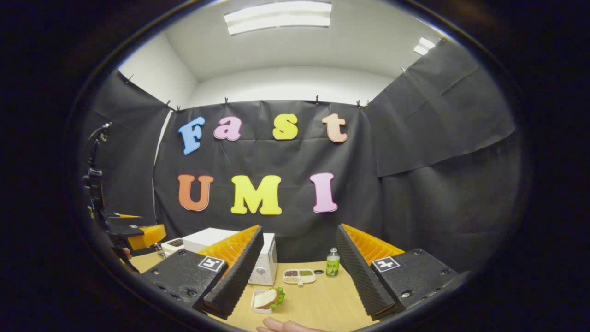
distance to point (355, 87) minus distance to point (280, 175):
59.6 centimeters
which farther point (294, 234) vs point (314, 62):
point (314, 62)
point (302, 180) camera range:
100.1 centimeters
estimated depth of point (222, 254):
8.1 centimeters
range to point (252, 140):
104.6 centimeters
